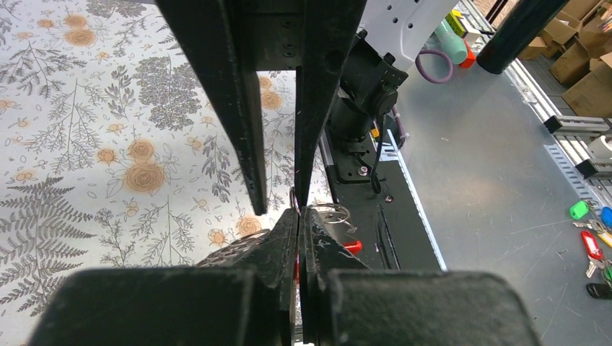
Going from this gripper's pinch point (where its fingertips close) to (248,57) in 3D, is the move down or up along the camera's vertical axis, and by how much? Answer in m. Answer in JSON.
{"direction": "up", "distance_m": 0.064}

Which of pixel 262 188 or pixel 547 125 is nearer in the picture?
pixel 262 188

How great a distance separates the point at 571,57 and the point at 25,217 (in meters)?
3.383

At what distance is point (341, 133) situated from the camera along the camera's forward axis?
1.526ft

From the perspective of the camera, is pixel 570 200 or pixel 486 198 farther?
pixel 570 200

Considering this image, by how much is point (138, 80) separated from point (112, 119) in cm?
8.2

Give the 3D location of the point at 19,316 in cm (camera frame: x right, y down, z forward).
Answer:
(-25.8, 12.5, 27.6)

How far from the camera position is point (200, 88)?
47.4 cm

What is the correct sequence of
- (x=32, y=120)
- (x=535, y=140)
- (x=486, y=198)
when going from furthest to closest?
1. (x=535, y=140)
2. (x=486, y=198)
3. (x=32, y=120)

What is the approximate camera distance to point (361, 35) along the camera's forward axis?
367 millimetres

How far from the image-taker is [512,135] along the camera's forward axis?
0.599 metres

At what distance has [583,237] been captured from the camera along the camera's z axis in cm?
49.2

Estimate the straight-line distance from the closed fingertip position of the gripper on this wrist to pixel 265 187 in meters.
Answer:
0.023

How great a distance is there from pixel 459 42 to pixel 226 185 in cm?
59.1

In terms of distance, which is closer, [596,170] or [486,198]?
[486,198]

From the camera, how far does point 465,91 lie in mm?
643

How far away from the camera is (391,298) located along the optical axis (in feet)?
0.102

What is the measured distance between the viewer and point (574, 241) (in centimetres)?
48.5

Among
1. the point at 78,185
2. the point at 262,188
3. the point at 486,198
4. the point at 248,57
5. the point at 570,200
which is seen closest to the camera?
the point at 248,57

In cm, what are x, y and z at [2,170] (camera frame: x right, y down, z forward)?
(-33.7, -0.6, 34.0)

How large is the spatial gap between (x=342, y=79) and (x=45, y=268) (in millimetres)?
379

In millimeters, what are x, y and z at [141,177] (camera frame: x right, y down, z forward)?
(-201, 2, 374)

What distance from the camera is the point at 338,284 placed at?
32 mm

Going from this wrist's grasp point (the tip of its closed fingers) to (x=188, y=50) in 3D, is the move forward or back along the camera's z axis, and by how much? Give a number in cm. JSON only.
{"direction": "back", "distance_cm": 4.6}

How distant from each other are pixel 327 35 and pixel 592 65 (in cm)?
315.7

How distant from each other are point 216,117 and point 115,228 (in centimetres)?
19.8

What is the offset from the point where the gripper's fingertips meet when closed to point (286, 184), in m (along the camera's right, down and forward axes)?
(-0.026, -0.008, 0.269)
